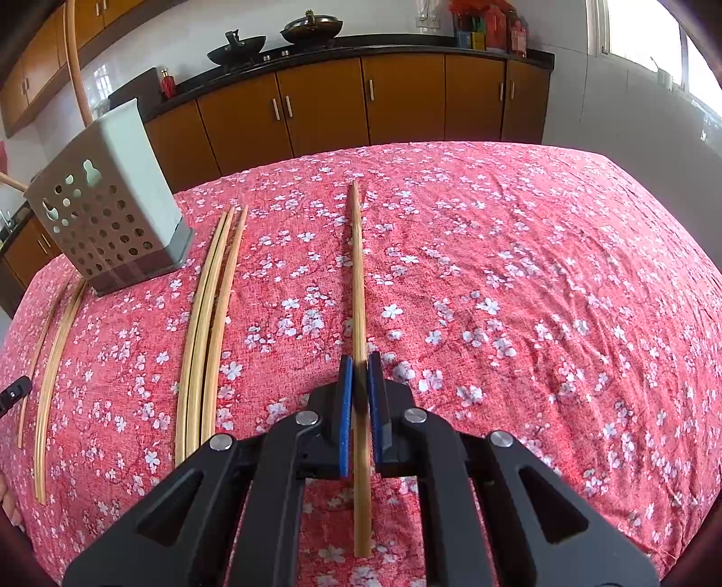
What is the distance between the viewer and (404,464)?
62 millimetres

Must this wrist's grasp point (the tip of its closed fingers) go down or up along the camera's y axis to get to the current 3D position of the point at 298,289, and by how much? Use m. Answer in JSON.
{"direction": "up", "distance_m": 0.039}

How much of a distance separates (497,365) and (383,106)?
4.278 feet

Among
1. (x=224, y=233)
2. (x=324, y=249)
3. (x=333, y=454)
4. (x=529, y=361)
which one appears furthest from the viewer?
(x=224, y=233)

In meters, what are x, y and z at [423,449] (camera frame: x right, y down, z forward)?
(0.016, 0.040, 0.063)

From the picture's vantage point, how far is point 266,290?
16.4 cm

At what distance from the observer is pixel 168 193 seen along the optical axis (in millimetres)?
179

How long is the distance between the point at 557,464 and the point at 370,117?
135.4cm

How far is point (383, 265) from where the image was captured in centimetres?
16.8

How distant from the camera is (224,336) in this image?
5.67 inches

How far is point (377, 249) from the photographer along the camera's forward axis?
17.9cm

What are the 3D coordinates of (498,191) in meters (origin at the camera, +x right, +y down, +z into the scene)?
(0.126, -0.093, 0.221)

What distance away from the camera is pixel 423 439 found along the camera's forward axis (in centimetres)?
6.6

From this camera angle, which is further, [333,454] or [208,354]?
[208,354]

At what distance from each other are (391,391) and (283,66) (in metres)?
1.268

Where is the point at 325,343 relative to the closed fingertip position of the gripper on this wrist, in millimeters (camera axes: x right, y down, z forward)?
(-19, -11, 8)

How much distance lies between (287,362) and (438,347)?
0.074 metres

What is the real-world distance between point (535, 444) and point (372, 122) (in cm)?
134.8

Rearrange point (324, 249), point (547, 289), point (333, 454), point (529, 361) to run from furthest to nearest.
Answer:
point (324, 249)
point (547, 289)
point (529, 361)
point (333, 454)

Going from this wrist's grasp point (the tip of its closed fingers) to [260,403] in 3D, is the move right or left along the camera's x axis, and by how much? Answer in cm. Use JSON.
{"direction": "left", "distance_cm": 4.8}

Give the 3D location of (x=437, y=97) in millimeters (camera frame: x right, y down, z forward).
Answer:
(372, -941, 1062)

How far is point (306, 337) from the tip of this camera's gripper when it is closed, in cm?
3.4

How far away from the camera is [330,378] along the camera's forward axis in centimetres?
12.4

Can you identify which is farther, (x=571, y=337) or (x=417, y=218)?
(x=417, y=218)

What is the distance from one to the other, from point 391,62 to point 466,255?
1235 mm

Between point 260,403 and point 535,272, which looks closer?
point 260,403

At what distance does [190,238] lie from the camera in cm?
21.1
